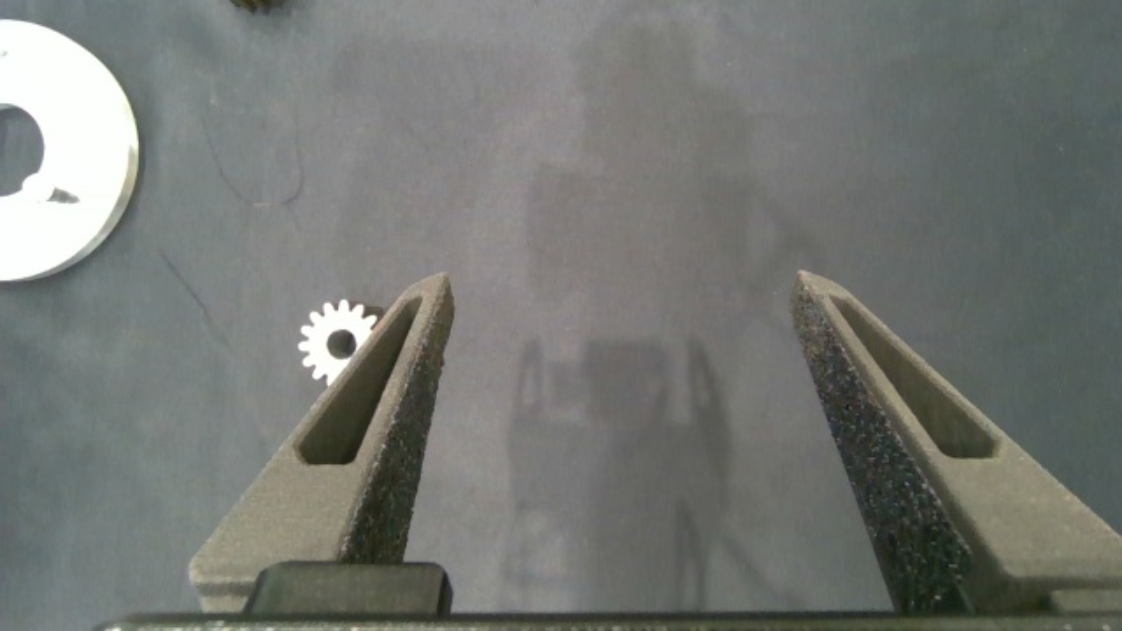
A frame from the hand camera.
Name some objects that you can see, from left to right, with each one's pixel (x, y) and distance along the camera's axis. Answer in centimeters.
white ring: [83, 184]; 29.5 cm
small white gear: [333, 335]; 27.4 cm

